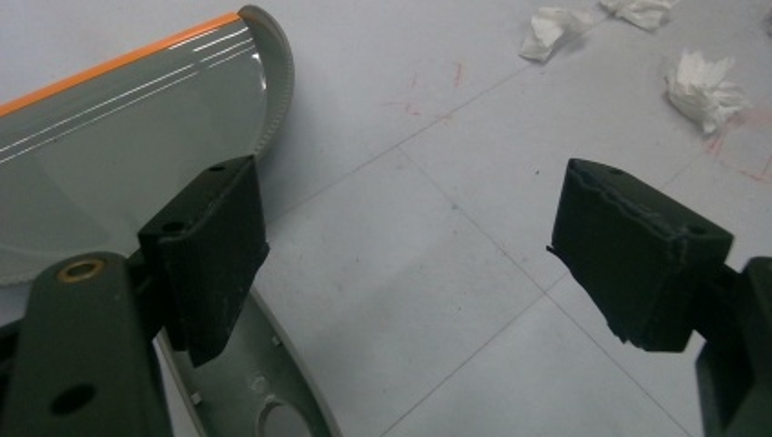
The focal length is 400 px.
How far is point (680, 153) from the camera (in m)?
0.184
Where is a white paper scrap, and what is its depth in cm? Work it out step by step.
Pixel: (709, 99)
Opposite edges: (683, 55), (728, 117)
Size in pixels = sqrt((728 - 683)^2 + (117 - 55)^2) = 77 px
Physical size: about 3.8 cm
Depth = focal length * physical size / size in pixels = 400 * 3.8 / 77 = 19.7 cm
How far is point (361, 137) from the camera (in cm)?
19.3
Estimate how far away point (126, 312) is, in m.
0.060
